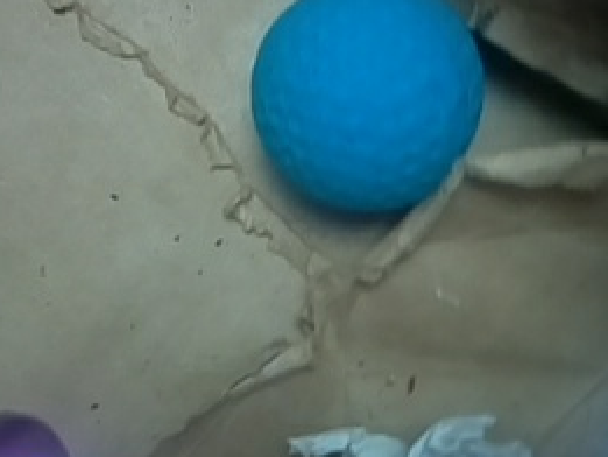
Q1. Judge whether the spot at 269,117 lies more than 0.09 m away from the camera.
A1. Yes.

